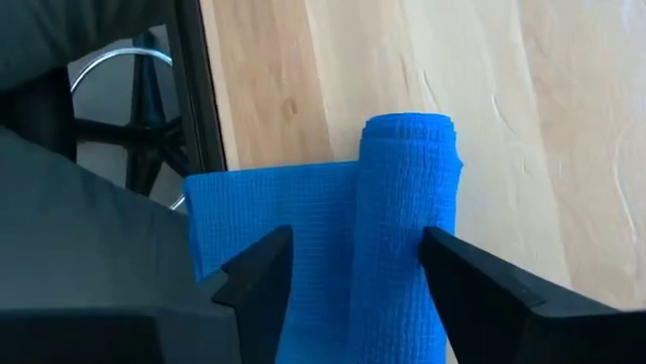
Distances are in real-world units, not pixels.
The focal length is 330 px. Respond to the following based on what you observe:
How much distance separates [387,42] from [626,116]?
0.332ft

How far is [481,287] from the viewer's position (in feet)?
0.233

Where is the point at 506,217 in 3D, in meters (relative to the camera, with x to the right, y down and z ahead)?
(0.076, 0.015, 0.139)

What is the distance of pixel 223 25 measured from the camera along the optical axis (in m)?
0.164

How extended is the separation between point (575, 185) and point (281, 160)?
0.128 meters

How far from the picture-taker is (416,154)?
0.115 m

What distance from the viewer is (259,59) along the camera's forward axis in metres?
0.161

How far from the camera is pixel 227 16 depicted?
0.538ft

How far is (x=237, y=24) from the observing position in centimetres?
16.3

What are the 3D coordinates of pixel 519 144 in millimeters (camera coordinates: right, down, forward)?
(81, -16, 137)

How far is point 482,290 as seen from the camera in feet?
0.231

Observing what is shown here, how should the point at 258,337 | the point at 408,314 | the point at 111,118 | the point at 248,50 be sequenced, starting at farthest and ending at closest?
the point at 111,118
the point at 248,50
the point at 408,314
the point at 258,337

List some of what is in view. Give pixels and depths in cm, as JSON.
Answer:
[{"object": "roll", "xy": [406, 212], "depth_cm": 11.5}, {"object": "blue bandage", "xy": [379, 263], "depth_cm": 11.8}, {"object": "black frame rail", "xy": [198, 81], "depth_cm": 16.7}]

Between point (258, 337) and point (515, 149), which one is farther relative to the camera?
point (515, 149)

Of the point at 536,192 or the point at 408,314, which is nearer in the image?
the point at 408,314

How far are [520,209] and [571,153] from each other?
0.100 feet

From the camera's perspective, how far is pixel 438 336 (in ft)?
0.380

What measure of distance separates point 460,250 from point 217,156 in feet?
0.412
